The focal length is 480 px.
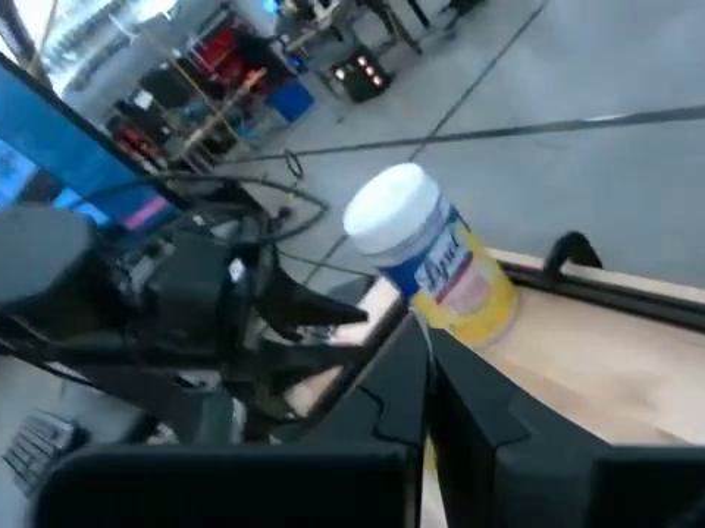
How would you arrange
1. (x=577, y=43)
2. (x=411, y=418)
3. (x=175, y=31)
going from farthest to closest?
(x=175, y=31)
(x=577, y=43)
(x=411, y=418)

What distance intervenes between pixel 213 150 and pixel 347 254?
3125mm

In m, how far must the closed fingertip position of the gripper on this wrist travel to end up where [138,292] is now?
0.237

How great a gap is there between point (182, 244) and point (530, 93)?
10.307 feet

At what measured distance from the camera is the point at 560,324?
50.4 centimetres

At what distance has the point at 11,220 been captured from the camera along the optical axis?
10.72 inches

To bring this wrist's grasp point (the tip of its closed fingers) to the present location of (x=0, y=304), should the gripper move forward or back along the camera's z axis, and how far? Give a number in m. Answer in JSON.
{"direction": "forward", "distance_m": 0.142}

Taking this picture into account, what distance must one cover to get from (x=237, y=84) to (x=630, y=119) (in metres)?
4.285

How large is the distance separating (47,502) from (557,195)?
2.298m

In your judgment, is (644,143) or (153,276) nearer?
(153,276)

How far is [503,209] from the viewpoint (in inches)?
91.27

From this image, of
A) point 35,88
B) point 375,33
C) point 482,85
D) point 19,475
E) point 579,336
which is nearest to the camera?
point 579,336

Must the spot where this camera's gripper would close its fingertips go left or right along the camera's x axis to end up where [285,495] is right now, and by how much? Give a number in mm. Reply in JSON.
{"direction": "left", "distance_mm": 22}

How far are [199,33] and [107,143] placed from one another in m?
4.934

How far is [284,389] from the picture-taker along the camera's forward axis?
340mm

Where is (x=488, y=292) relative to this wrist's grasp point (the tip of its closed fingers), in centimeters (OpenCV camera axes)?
(13.5, 1.3, 41.4)

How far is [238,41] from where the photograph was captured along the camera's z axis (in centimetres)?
517.1

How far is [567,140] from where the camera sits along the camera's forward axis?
234.7 centimetres

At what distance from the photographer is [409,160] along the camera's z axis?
3.464 metres

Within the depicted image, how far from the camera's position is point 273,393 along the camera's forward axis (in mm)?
333

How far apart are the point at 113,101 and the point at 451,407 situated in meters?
5.817

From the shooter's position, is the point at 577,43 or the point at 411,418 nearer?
the point at 411,418

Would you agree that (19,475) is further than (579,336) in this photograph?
Yes

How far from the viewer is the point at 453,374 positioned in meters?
0.080

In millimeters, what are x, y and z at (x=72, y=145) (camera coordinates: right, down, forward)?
(-460, -195, 809)

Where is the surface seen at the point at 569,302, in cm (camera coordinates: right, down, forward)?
(24.2, 4.4, 51.6)

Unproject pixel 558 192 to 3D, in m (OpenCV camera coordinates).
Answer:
(0.938, -0.322, 2.102)
